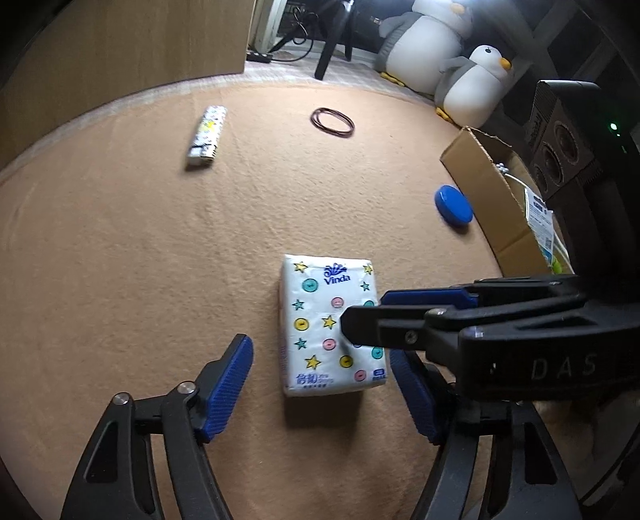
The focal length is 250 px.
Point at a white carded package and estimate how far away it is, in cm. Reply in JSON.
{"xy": [321, 362], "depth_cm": 11.5}
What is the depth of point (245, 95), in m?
0.22
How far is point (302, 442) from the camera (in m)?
0.12
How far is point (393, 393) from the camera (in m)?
0.15
